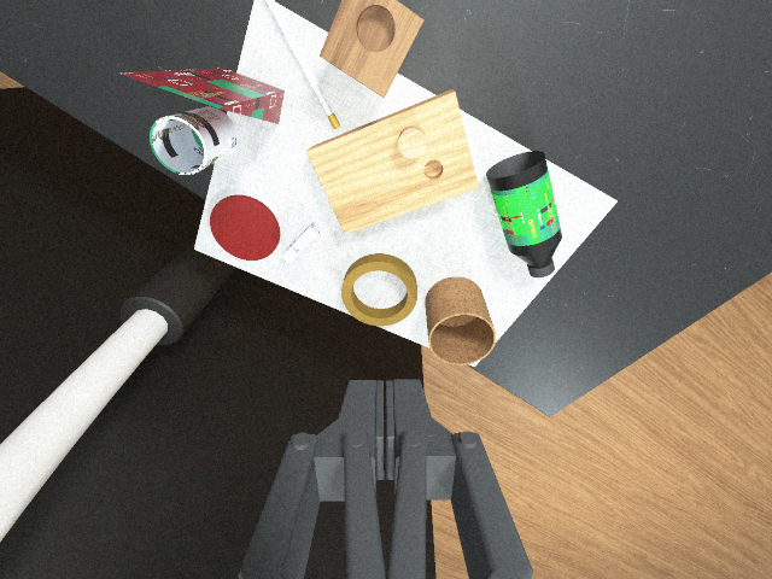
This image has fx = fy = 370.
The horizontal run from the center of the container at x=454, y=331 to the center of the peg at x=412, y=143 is 231 millimeters.
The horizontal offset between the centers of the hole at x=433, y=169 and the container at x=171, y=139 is 249 millimeters.
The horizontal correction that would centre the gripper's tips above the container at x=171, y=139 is 210 millimeters.
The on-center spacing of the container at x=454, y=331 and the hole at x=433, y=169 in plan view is 196 millimeters.
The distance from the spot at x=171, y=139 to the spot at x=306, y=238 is 172 millimeters.
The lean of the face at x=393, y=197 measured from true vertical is 90°.
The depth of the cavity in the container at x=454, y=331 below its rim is 78 millimeters.
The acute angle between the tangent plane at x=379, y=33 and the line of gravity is 90°.
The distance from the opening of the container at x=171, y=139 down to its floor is 77 millimeters.
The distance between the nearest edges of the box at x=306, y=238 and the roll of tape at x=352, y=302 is 61 millimeters.
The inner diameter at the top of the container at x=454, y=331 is 77 millimeters.
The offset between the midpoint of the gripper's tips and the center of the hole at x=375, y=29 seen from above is 126 millimeters.
